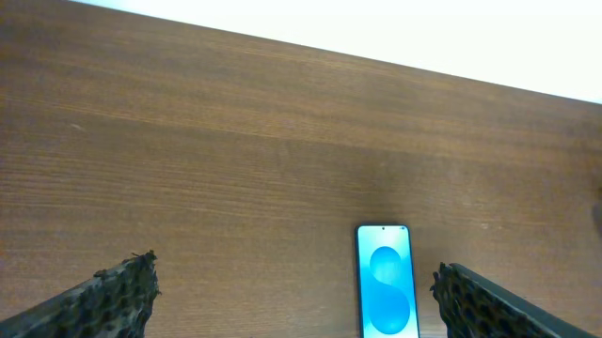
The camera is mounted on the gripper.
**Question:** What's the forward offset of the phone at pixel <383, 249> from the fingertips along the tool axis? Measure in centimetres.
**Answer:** 23.4

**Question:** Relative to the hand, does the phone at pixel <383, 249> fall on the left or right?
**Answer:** right

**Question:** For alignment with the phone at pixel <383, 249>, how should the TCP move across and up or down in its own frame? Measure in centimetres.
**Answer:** 10.4 to the right / 19.0 down

